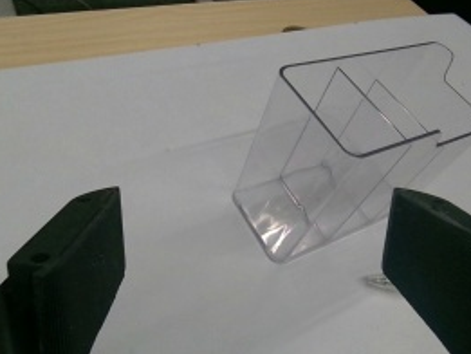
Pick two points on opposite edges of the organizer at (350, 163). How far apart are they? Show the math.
Actual size ~ 15.1 cm
Opposite edges: (234, 194), (447, 81)
Apparent size = sqrt((447 - 234)**2 + (194 - 81)**2) = 241 px
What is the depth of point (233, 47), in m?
0.366
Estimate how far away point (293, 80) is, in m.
0.194
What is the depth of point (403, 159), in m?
0.193
